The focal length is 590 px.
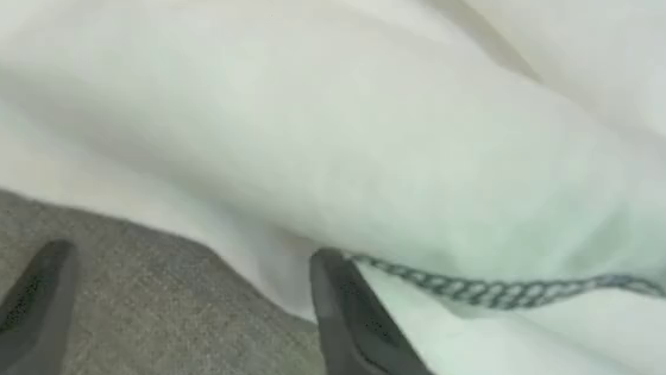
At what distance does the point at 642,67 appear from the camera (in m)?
0.119

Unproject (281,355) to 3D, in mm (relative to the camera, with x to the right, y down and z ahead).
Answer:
(-9, 31, 110)

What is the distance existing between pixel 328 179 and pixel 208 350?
0.043 meters

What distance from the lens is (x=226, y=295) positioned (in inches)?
4.19

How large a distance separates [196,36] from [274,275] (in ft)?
0.145

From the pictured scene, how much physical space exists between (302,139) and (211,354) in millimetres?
45

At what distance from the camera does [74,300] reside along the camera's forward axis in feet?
0.289

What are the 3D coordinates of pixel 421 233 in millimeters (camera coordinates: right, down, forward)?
(12, 6, 86)

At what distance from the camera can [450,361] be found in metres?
0.118

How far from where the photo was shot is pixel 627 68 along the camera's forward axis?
0.118 meters

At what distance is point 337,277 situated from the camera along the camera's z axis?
95mm

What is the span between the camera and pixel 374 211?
0.084m

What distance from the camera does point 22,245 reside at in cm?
9.1

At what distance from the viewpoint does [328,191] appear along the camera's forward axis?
0.083 meters

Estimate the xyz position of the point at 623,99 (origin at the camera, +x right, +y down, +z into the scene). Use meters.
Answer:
(0.049, -0.015, 0.120)
